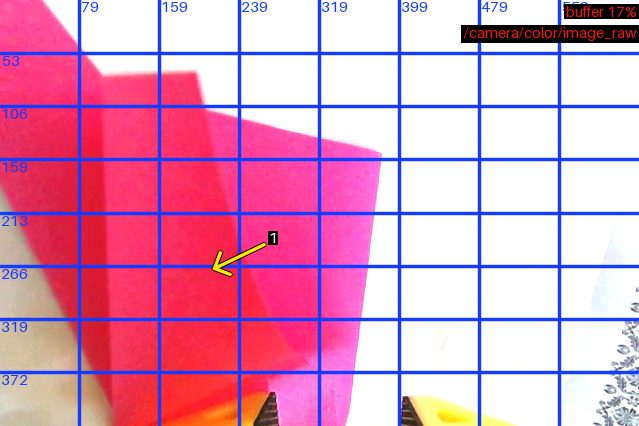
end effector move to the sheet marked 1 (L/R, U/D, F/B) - left by 2.2 cm; up by 3.8 cm; back by 0.3 cm
